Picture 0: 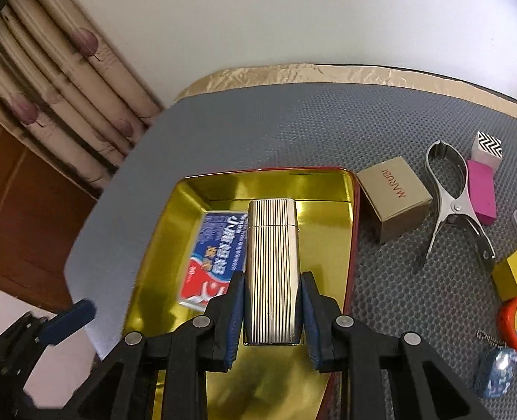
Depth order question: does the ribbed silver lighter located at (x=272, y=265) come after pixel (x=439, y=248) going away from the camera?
No.
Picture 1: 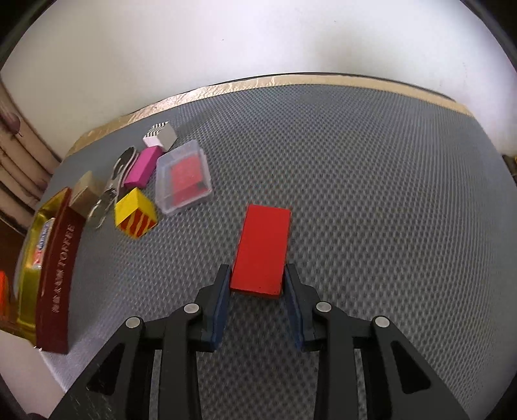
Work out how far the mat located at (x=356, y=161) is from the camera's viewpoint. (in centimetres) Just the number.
16.8
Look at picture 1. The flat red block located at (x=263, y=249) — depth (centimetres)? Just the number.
11.7
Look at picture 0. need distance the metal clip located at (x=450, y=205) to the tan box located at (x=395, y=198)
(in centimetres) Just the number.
5.9
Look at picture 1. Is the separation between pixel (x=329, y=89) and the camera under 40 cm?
Yes.
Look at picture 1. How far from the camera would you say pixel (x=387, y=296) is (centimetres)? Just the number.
10.8
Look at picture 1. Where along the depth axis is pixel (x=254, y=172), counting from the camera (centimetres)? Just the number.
18.3
